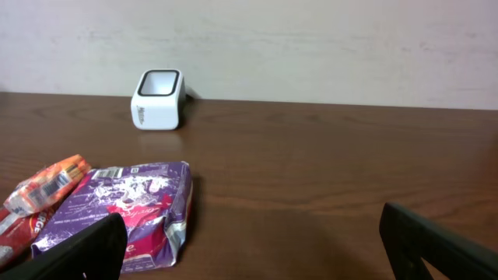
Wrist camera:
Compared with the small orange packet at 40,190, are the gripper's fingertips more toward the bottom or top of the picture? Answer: bottom
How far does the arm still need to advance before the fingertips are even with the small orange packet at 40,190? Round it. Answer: around 14 centimeters
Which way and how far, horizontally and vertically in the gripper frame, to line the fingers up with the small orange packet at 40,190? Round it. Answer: left by 22 centimeters, down by 9 centimeters
